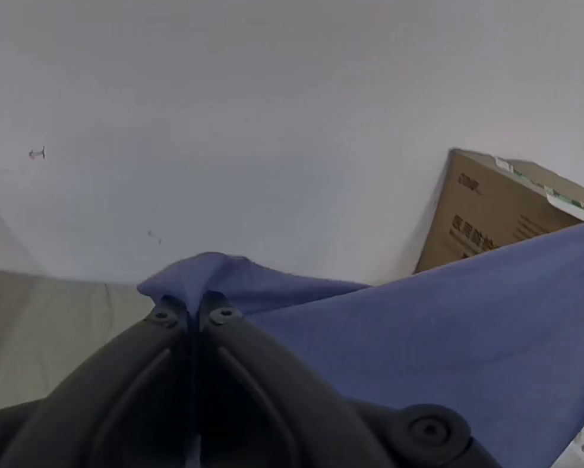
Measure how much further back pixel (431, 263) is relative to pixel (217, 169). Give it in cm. 34.1 centimeters
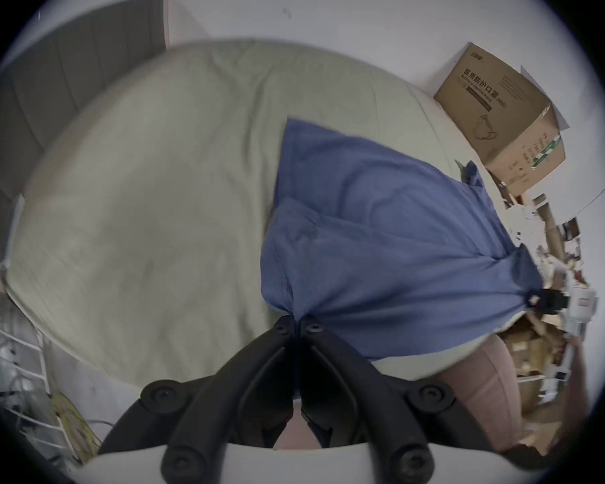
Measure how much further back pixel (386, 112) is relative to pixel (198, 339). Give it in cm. 24.3 centimeters
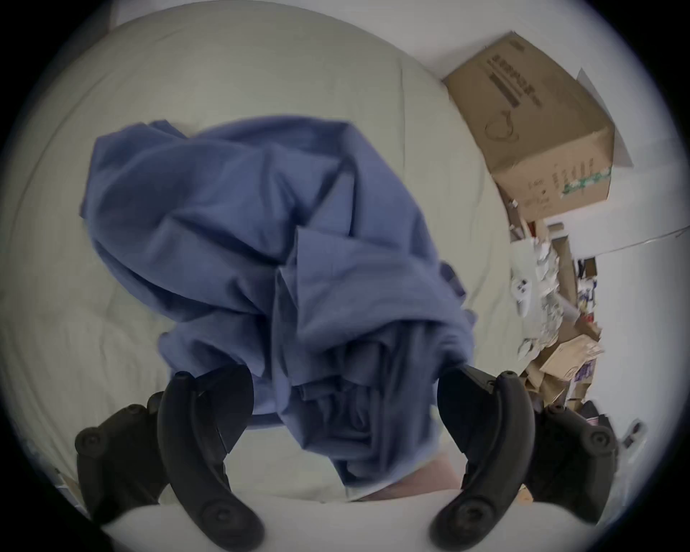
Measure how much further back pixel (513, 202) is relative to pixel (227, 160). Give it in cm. 47.0 centimeters
